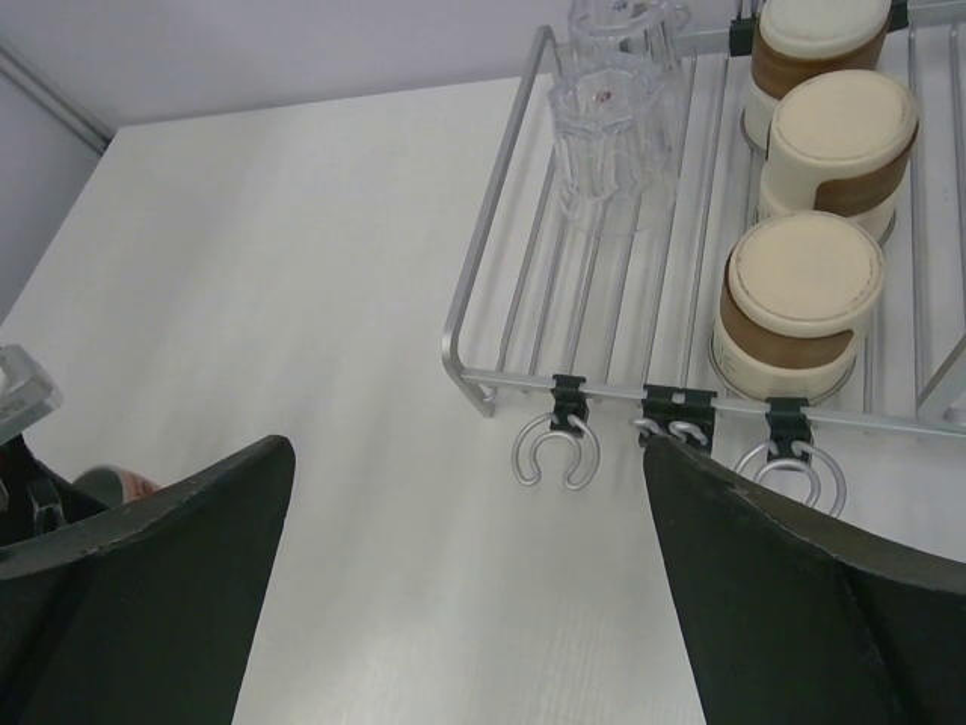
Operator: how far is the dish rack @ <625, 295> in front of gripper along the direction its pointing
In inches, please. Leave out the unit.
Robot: 9.5
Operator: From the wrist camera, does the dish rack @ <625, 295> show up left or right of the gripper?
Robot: right
